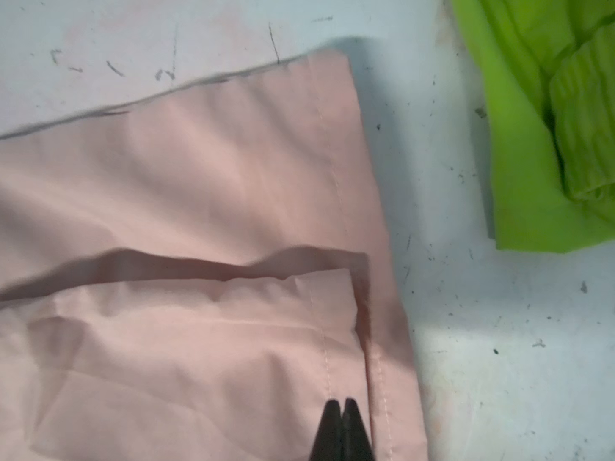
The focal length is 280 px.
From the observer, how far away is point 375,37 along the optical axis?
5.27 inches

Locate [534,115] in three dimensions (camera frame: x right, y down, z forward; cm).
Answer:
(9.0, -4.3, 10.7)

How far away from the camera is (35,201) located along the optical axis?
0.145m

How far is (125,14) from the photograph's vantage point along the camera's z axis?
15.3cm

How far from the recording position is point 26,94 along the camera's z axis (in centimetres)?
16.0

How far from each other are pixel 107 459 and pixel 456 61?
229mm

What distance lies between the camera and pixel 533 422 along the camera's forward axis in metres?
0.123

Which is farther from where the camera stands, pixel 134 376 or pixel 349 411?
pixel 134 376

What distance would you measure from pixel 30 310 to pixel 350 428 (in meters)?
0.139

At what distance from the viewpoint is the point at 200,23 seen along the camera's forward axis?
147 mm

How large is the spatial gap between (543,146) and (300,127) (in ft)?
0.332

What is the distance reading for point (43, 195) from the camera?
0.144 metres

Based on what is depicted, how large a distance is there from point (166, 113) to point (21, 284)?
0.098m

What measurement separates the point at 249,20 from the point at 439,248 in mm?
134

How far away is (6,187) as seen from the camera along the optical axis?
0.147 metres

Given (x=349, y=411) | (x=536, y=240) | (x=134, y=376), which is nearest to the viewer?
(x=349, y=411)

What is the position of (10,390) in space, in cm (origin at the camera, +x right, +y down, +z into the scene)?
(-12.7, 6.5, 13.4)

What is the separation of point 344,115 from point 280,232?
58 millimetres

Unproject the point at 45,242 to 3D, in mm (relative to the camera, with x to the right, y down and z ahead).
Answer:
(-118, 6, 145)

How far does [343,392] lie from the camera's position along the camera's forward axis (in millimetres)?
123

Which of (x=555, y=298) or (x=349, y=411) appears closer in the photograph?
(x=349, y=411)

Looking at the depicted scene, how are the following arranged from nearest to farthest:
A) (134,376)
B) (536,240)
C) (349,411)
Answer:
1. (349,411)
2. (536,240)
3. (134,376)

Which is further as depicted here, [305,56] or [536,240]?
[305,56]
